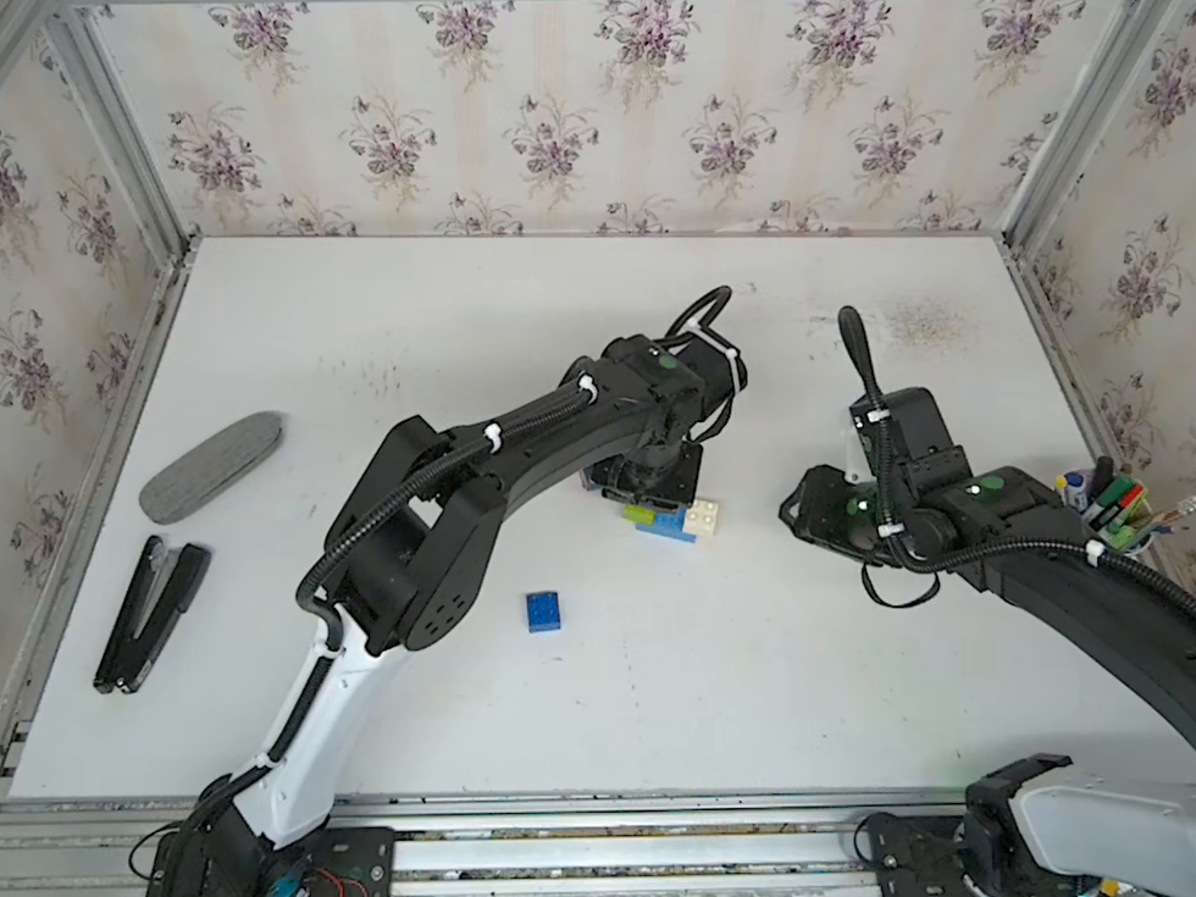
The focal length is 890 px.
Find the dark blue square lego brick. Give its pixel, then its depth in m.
(543, 605), 0.877 m
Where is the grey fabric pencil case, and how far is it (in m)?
(198, 474), 0.946 m
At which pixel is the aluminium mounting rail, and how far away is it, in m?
(463, 851), 0.765 m
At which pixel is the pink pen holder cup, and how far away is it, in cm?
(1119, 513), 84.8 cm
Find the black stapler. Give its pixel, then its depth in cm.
(169, 581), 88.0 cm
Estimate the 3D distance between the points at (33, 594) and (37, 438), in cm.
16.4
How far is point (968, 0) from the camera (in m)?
1.016
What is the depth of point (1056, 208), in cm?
119.7
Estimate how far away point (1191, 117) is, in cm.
96.4
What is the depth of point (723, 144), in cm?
116.0
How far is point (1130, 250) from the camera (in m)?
1.059
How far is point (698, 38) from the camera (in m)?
1.056
